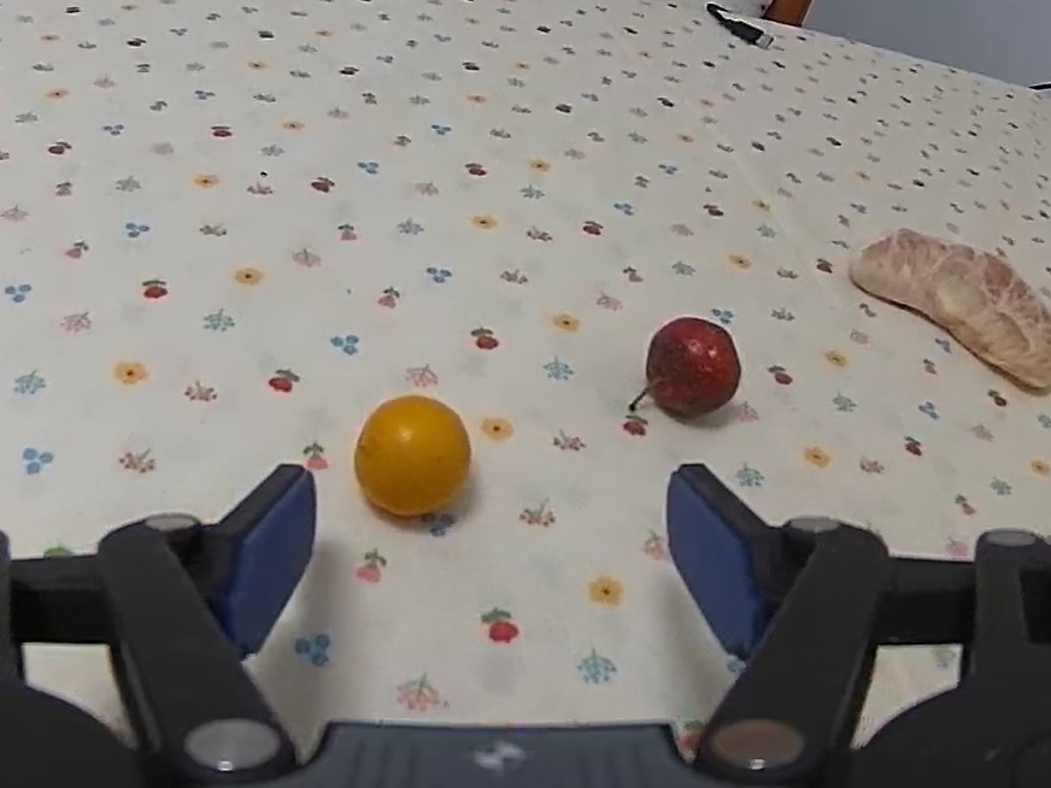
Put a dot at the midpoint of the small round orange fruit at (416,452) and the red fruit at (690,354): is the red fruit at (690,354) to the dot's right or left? right
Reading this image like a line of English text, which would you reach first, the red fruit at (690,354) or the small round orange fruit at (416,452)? the small round orange fruit
